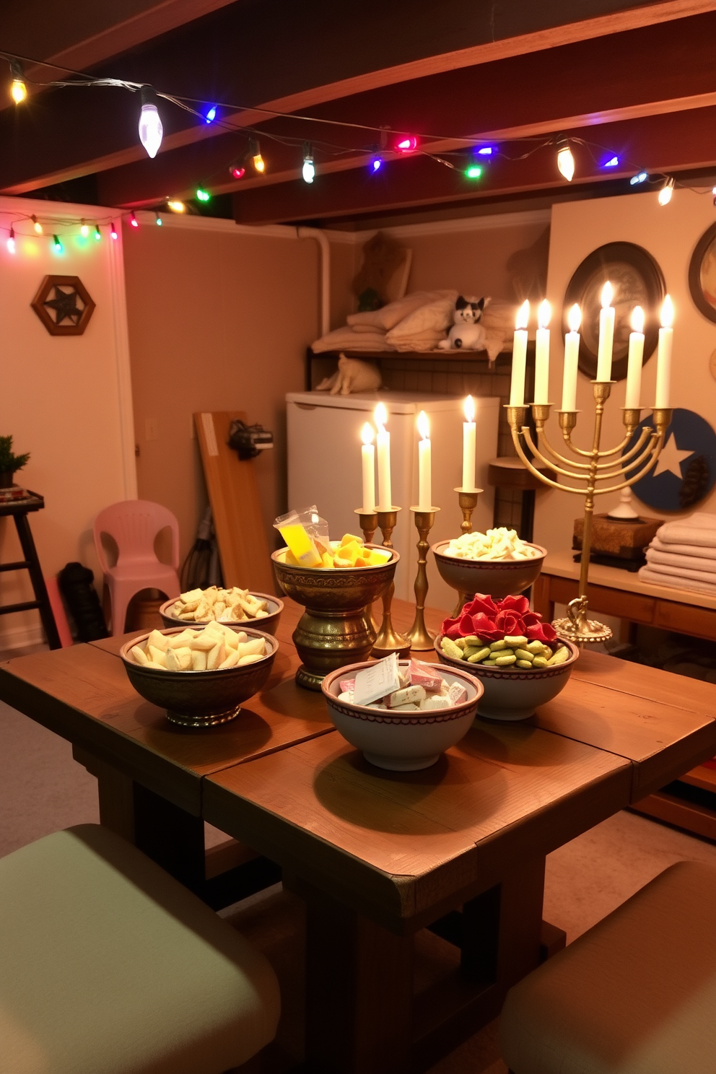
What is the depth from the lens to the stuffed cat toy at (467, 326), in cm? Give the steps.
Opposite edges: (462, 295), (462, 349)
Actual size parallel to the image plane ≈ 26.2 cm
Apparent size = 349 − 295 = 54 px
Focal length ≈ 910 px
Depth = focal length × actual size / apparent size = 910 × 26.2 / 54 = 441.5 cm
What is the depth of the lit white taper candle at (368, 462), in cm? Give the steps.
Opposite edges: (367, 421), (368, 512)
Actual size parallel to the image plane ≈ 19.0 cm
Apparent size = √((368 − 367)² + (512 − 421)²) = 91 px
Depth = focal length × actual size / apparent size = 910 × 19.0 / 91 = 190.0 cm
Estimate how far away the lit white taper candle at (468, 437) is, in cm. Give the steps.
Opposite edges: (470, 395), (468, 491)
Actual size parallel to the image plane ≈ 20.6 cm
Apparent size = √((470 − 468)² + (491 − 395)²) = 96 px
Depth = focal length × actual size / apparent size = 910 × 20.6 / 96 = 195.3 cm
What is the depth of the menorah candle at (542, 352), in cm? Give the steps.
Opposite edges: (544, 299), (540, 405)
Actual size parallel to the image plane ≈ 22.5 cm
Apparent size = √((544 − 540)² + (405 − 299)²) = 106 px
Depth = focal length × actual size / apparent size = 910 × 22.5 / 106 = 193.2 cm
